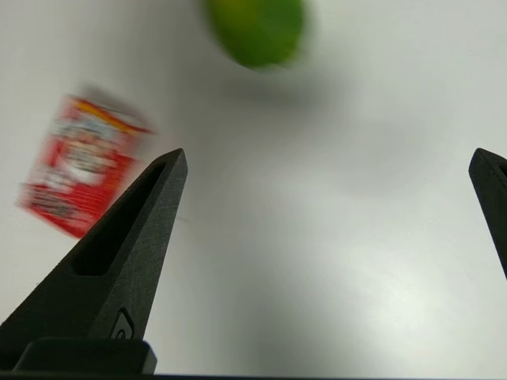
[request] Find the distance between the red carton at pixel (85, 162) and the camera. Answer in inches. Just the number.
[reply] 9.8
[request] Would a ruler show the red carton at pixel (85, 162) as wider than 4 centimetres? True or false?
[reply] True.
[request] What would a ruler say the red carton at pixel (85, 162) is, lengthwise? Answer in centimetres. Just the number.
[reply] 8.6
